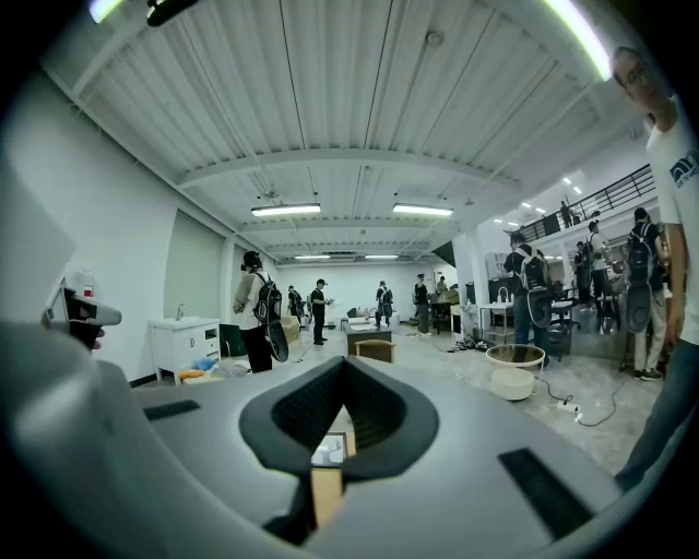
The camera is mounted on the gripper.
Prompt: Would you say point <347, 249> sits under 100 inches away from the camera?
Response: no

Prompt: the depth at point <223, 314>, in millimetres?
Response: Approximately 3207 millimetres.

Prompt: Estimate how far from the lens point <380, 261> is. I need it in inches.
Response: Depth: 210.1 inches.

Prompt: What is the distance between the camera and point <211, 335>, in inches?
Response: Depth: 85.0 inches.

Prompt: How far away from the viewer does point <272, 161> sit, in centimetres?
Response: 166.3 centimetres.

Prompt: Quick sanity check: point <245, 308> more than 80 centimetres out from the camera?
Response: yes

